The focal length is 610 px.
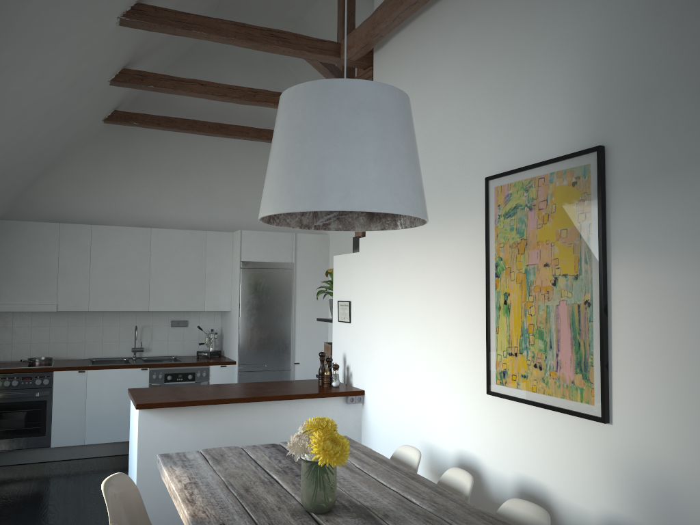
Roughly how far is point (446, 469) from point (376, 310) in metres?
1.33

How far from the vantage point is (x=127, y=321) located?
690 cm

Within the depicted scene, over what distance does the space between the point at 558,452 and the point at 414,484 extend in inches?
26.9

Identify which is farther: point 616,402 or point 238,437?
point 238,437

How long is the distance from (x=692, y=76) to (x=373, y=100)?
1.19 meters

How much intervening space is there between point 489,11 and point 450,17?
0.41 m

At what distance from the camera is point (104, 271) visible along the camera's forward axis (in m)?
6.40

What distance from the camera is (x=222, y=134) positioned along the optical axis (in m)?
7.01

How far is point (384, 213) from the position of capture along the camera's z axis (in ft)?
9.11

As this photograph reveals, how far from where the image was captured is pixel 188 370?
21.1 feet

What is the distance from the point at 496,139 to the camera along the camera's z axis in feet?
10.9

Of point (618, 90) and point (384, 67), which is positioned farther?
point (384, 67)

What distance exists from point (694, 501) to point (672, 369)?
0.47m

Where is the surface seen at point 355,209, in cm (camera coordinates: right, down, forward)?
(2, -19, 216)

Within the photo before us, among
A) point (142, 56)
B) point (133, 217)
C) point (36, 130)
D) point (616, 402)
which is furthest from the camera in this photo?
point (133, 217)

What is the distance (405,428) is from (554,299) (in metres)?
1.71

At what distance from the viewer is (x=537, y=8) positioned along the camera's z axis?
3042 mm

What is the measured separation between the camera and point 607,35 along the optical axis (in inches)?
103

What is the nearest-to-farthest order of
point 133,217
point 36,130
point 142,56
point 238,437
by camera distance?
point 238,437 → point 36,130 → point 142,56 → point 133,217

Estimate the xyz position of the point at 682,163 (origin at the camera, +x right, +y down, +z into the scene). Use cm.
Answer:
(125, -37, 228)

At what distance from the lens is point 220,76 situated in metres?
7.47

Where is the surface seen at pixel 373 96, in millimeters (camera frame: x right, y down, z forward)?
(88, -623, 2268)

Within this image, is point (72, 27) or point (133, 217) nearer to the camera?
point (72, 27)
